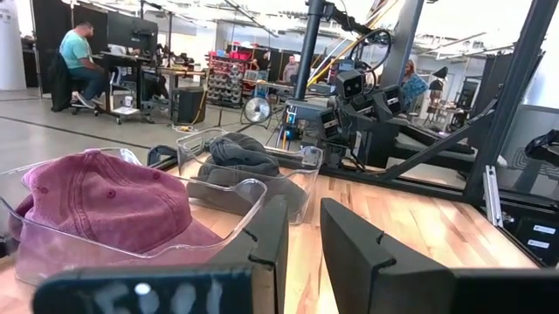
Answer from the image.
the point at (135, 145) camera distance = 2.6 m
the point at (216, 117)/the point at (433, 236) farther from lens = The point at (216, 117)
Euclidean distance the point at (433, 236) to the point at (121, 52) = 3.9 m
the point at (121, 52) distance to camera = 3.4 m
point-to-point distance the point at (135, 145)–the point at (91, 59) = 1.6 m
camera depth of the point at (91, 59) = 3.3 m
